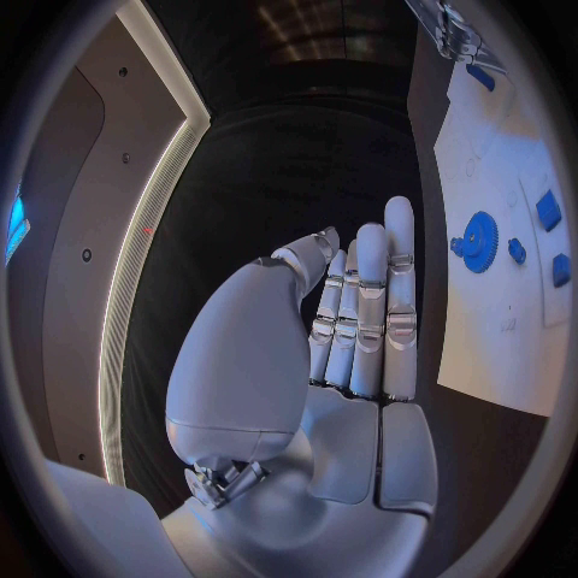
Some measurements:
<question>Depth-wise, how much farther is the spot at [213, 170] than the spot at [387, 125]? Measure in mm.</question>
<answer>344</answer>
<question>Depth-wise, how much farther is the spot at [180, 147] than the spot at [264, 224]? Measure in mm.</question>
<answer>440</answer>
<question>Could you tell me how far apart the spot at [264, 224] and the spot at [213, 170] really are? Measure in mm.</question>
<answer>655</answer>
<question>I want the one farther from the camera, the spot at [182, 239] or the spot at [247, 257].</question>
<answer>spot at [182, 239]</answer>
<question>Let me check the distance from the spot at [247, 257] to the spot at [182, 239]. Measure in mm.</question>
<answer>541</answer>
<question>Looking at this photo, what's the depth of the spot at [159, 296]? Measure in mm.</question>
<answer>808</answer>
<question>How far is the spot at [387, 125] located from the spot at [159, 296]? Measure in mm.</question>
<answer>1515</answer>
